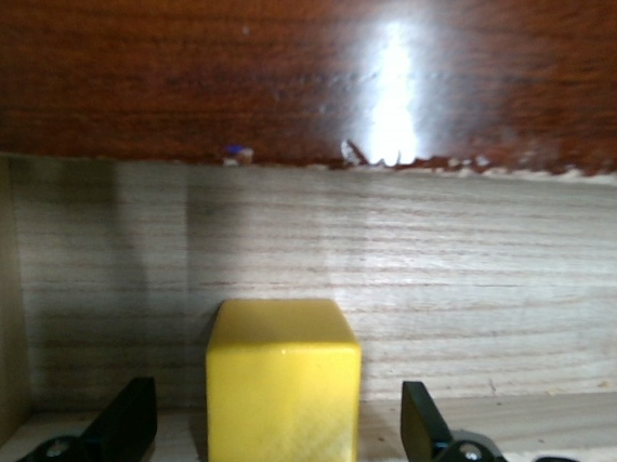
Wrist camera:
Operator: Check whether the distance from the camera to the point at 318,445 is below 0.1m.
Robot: No.
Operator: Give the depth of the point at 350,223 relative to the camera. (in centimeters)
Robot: Roughly 17.4cm.
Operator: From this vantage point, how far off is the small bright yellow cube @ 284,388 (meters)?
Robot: Roughly 0.132m.
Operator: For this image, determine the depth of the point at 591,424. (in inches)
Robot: Roughly 7.0in.
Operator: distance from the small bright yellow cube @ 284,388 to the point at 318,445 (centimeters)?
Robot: Roughly 2.3cm.
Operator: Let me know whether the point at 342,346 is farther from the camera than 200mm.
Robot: No.
